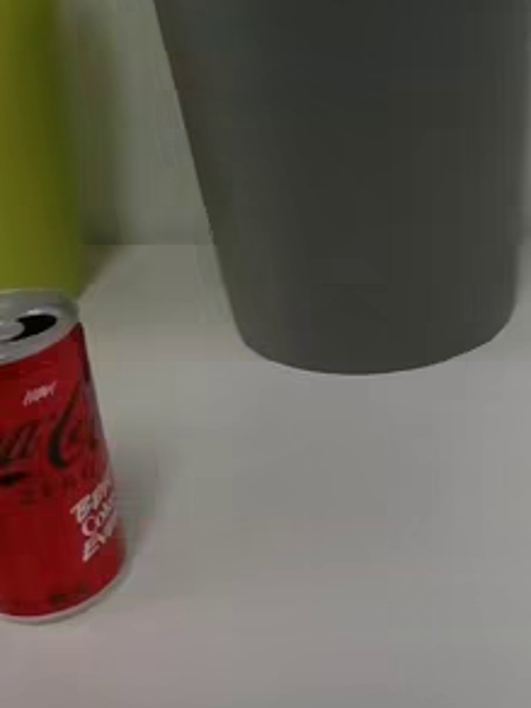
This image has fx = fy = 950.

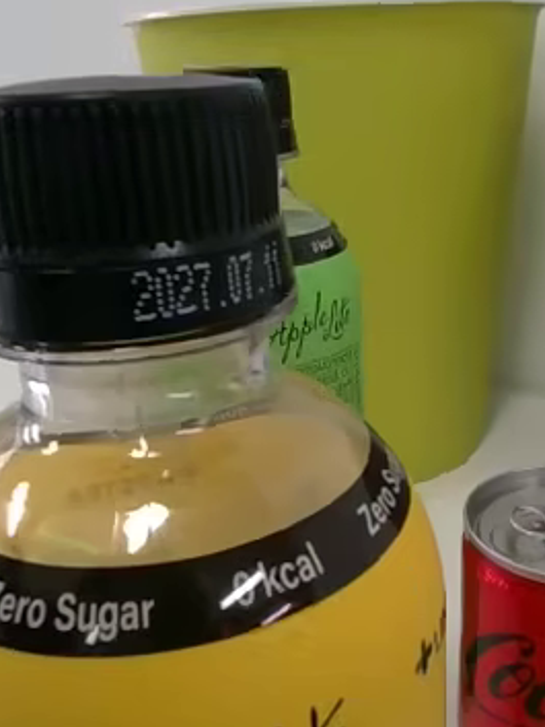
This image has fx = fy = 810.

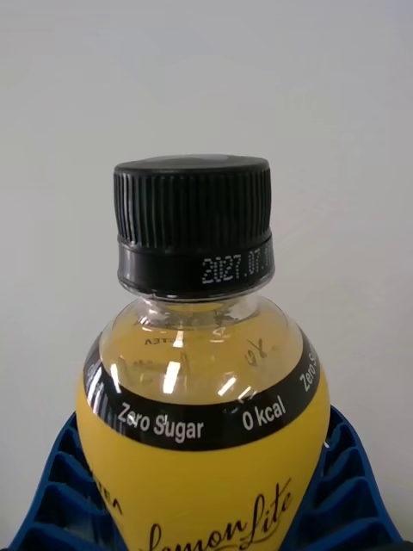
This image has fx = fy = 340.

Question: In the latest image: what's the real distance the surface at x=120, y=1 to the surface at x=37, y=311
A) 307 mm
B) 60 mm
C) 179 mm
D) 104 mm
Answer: A

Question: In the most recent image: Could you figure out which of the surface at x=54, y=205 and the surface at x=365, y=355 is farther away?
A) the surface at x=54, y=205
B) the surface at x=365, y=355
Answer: A

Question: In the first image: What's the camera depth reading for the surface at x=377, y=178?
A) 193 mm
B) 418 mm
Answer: B

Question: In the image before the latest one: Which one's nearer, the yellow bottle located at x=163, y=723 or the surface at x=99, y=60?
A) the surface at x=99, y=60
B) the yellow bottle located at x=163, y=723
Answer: B

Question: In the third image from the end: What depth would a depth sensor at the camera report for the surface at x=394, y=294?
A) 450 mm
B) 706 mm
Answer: A

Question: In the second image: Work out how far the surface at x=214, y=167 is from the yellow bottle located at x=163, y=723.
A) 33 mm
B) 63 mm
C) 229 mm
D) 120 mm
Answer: B

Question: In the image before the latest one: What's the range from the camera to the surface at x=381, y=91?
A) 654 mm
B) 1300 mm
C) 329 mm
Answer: C

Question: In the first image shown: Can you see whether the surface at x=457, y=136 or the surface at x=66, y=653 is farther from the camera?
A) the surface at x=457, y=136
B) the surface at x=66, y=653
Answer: A

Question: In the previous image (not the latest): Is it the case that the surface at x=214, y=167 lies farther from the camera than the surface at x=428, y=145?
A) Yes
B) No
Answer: B

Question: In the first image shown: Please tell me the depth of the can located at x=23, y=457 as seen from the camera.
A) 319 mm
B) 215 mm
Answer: A

